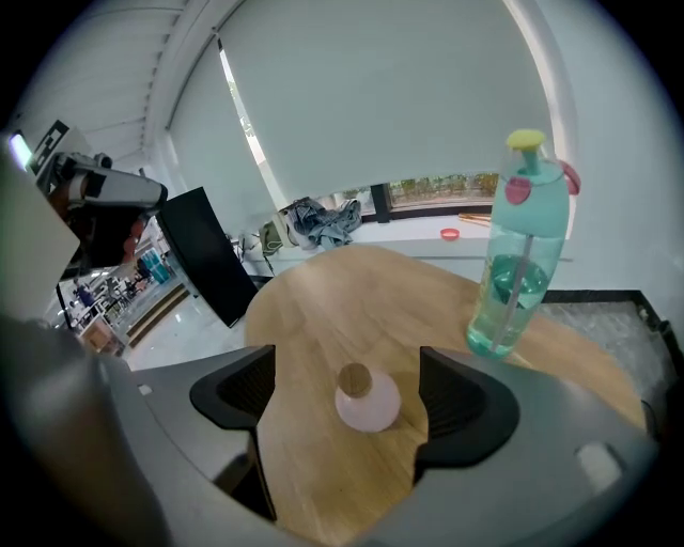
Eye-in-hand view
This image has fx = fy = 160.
Q: How far into the scene is pixel [404, 267], counting from the camera in mm?
A: Close to 415 mm.
Q: Depth to pixel [440, 175], please. Measure in mm.
A: I'd estimate 619 mm.
Q: how much further is pixel [464, 239] than pixel [296, 407] from the cam
Measure in mm.
A: Around 376 mm, I think.
Q: Quick one: depth of pixel [257, 285] in mm?
A: The depth is 1603 mm.
Q: Less than 2000 mm between the lens and pixel [317, 189]? True or false?
A: true
Q: what depth is pixel [370, 191] at
Measure in mm.
A: That's 1008 mm.
Q: Using depth, how far is pixel [257, 285] from pixel [370, 191] in mm?
A: Roughly 1447 mm in a straight line.
